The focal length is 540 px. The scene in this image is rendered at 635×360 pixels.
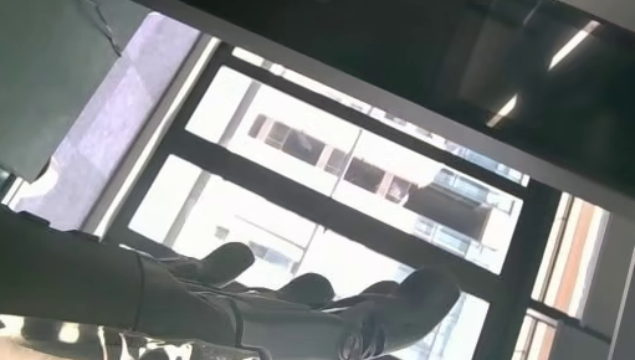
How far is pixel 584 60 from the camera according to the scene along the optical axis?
0.418m

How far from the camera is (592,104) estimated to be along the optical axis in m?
0.408

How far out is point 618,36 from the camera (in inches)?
16.75

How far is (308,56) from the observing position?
15.73 inches

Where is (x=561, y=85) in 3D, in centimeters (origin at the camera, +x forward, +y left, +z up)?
(41.0, -18.8, 7.4)

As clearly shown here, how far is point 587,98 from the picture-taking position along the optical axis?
40.9cm

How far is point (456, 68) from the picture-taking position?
1.333 ft

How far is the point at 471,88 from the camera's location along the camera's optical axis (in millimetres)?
403

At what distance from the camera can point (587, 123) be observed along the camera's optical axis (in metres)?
0.404

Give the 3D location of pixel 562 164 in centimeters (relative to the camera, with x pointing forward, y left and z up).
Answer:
(39.7, -18.1, 1.2)

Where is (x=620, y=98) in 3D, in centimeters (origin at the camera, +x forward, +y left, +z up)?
(41.1, -23.5, 6.3)

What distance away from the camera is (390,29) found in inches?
16.19
